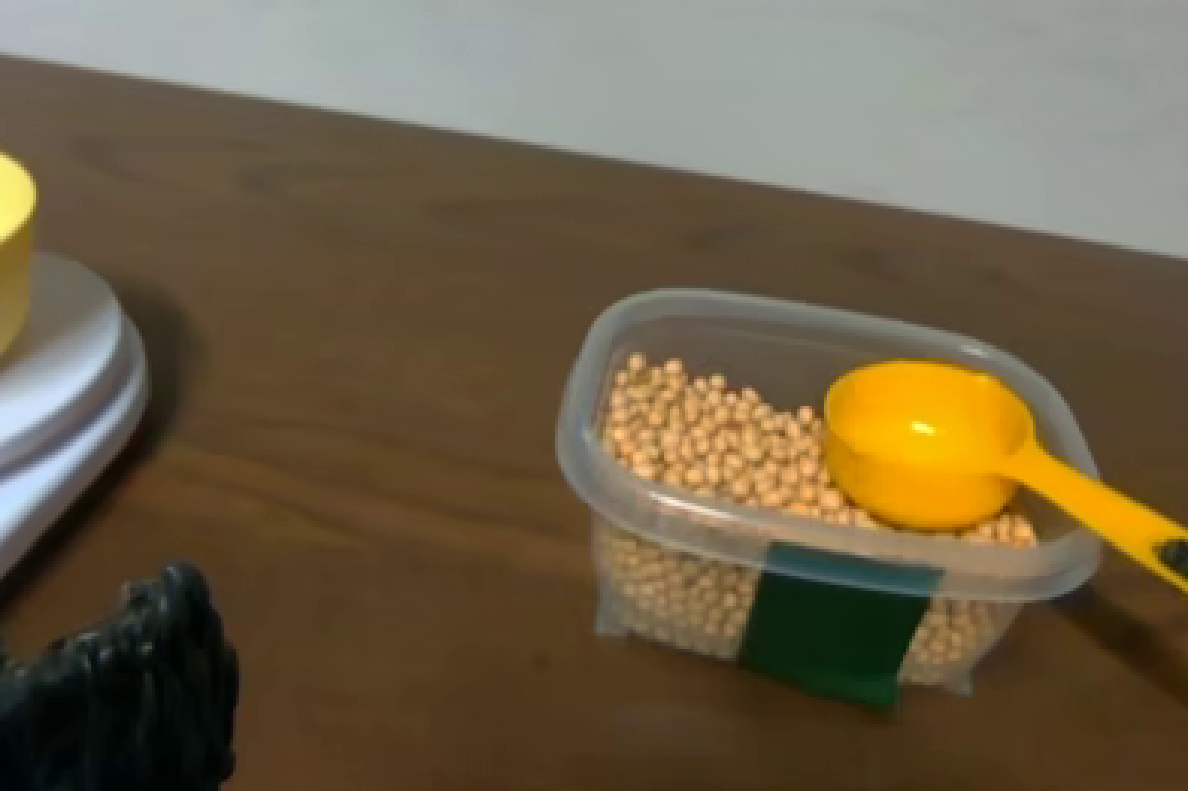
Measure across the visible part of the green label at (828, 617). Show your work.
Actual size: about 4.6 cm
Edges: (755, 597), (909, 641)
Apparent size = sqrt((909 - 755)^2 + (641 - 597)^2) = 160 px
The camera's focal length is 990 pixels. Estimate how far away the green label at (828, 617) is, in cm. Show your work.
Distance = focal length * actual size / apparent size = 990 * 4.6 / 160 = 28.5 cm
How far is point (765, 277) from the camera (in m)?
0.511
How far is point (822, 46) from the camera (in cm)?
57.8
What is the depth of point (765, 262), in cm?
52.9
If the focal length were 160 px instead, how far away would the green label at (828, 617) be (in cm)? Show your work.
Distance = focal length * actual size / apparent size = 160 * 4.6 / 160 = 4.6 cm
